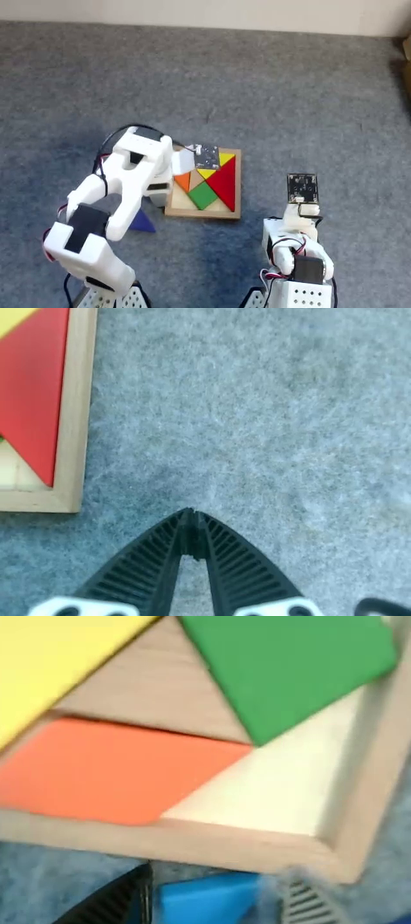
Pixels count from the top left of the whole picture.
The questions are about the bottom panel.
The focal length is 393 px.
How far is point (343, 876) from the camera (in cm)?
11.1
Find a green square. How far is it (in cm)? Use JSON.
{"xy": [292, 651], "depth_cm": 8.8}
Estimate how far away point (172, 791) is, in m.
0.104
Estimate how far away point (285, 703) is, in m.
0.092
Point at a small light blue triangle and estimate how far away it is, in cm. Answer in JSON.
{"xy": [196, 918], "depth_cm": 12.1}
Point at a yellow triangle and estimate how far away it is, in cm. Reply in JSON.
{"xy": [39, 661], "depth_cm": 9.0}
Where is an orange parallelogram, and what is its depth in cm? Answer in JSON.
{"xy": [100, 770], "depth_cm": 10.1}
